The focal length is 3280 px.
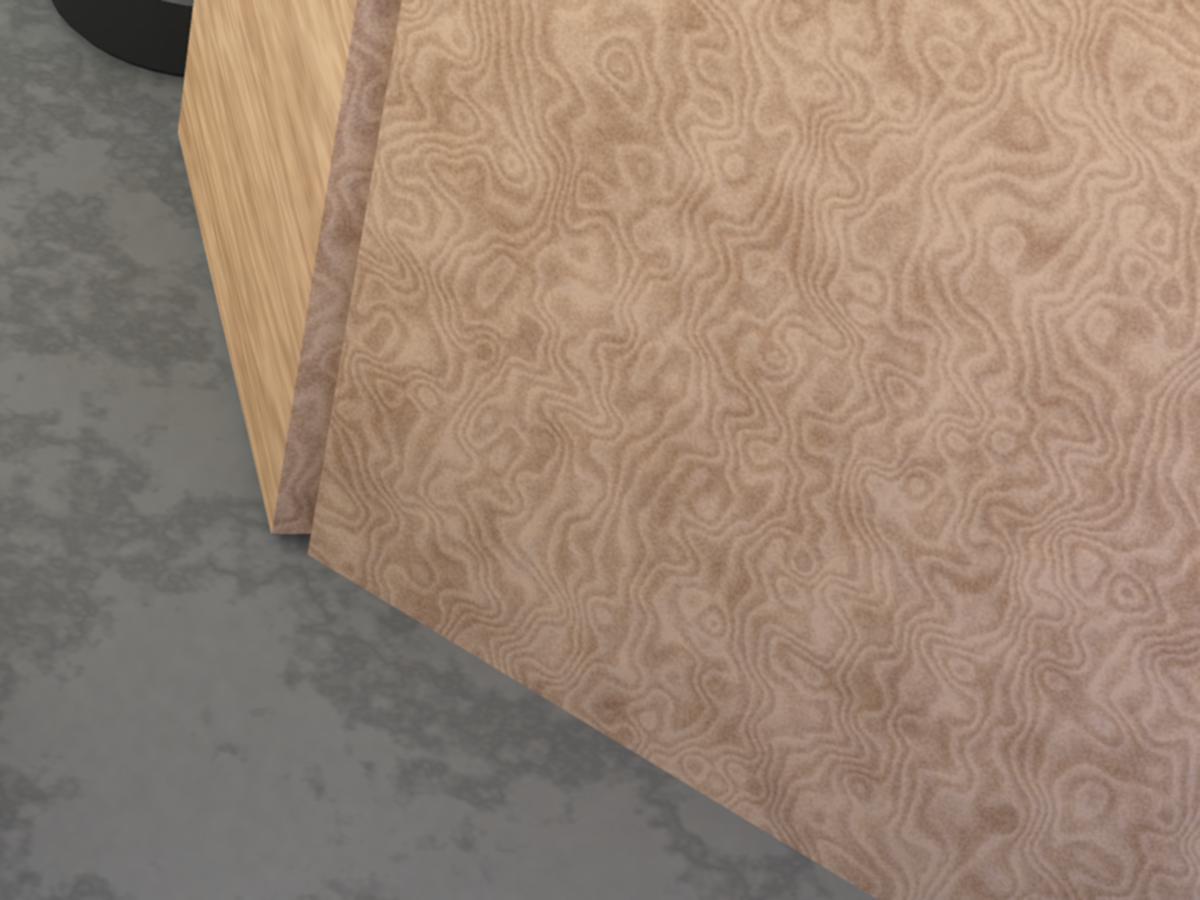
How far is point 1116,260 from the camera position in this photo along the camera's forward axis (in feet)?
2.410

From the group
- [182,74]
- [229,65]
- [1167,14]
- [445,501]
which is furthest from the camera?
[182,74]

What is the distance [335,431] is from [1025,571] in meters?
0.211

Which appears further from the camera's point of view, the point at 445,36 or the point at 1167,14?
the point at 445,36

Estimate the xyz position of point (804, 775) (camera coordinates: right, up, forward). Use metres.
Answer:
(0.054, -0.086, 0.863)

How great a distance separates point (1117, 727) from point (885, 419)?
0.094 meters

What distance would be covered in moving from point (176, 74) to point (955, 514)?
40.8 centimetres

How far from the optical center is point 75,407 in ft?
3.161

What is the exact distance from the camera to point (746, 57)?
0.766 metres

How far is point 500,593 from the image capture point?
896 mm

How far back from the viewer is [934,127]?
2.445 feet

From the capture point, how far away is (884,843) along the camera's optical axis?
0.858m

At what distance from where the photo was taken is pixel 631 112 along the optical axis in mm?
793

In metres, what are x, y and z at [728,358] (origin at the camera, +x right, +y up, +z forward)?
(0.032, 0.023, 0.811)

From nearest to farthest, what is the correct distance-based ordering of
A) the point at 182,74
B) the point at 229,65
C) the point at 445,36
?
the point at 445,36
the point at 229,65
the point at 182,74

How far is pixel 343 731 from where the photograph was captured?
2.889 feet

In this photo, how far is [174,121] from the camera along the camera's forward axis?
1.085m

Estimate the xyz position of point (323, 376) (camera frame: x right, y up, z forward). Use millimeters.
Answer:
(-76, 20, 898)

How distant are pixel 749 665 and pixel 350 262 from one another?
15.1 cm

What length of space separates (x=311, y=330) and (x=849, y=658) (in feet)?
0.567

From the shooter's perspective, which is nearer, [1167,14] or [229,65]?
[1167,14]

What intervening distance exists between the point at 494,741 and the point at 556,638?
3.2 centimetres
